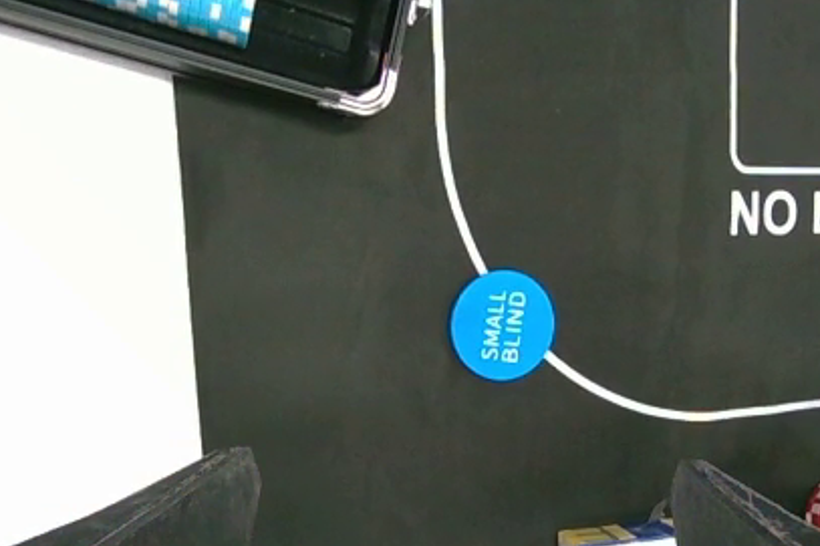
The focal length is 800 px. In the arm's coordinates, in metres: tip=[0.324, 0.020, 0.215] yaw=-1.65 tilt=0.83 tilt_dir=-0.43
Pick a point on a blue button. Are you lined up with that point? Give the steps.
Blue button: pixel (502, 315)
Where the gripper would land if it went straight down: (316, 367)
Offset right in the image ≈ 0.084 m
Offset up in the image ≈ 0.023 m
Image right, in the arm's axes = (cos(yaw), sin(yaw)) = (cos(-1.65), sin(-1.65)) = (-0.079, -0.997)
Image up, in the arm's axes = (-sin(yaw), cos(yaw)) = (0.997, -0.079)
Move = offset right × image right + offset up × image up = 0.084 × (-0.079, -0.997) + 0.023 × (0.997, -0.079) = (0.016, -0.086) m
Target = tip + move = (0.324, 0.020) + (0.016, -0.086) = (0.340, -0.066) m
Distance to move = √(0.016² + (-0.086)²) = 0.087 m
Lined up (within 0.02 m)? 0.087 ≥ 0.02, so no
